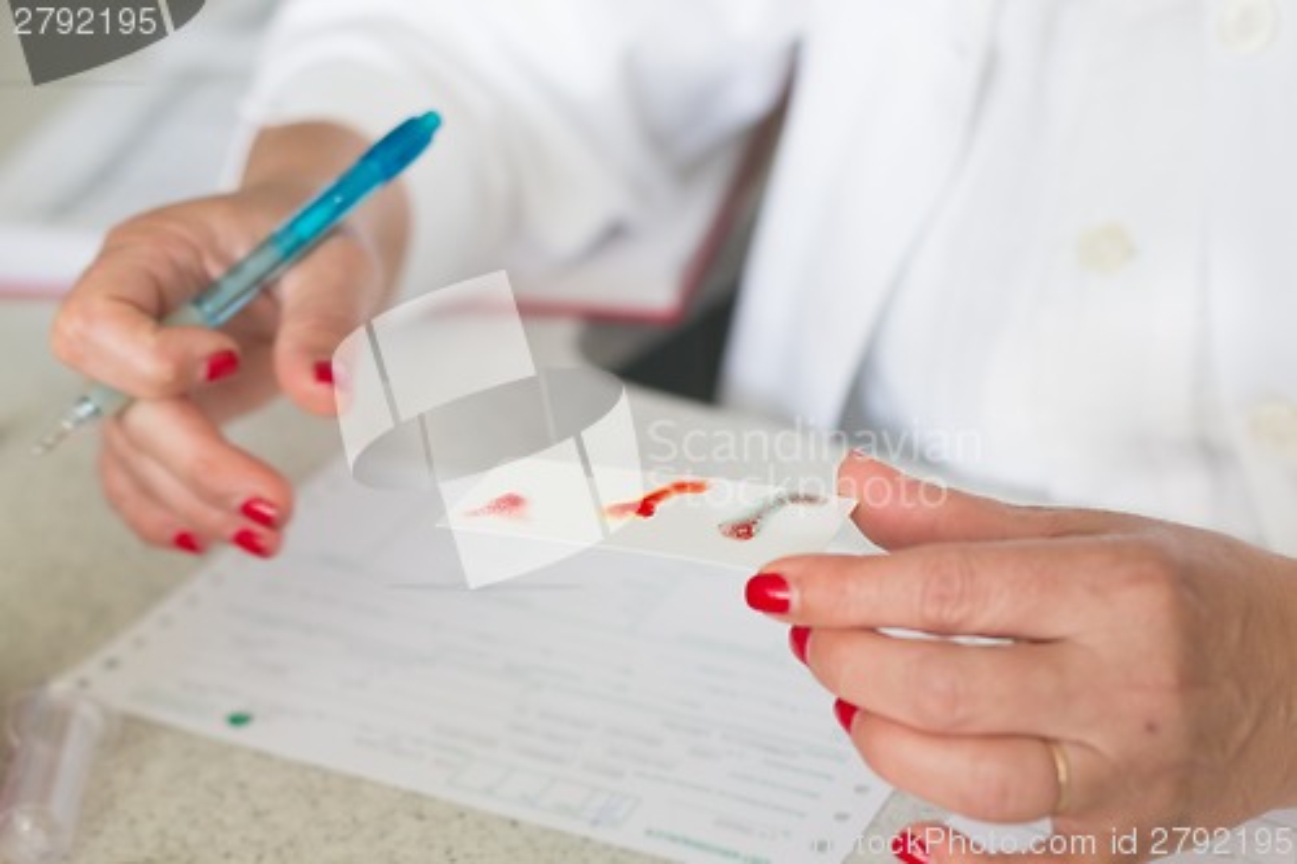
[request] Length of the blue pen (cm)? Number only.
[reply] 13.8
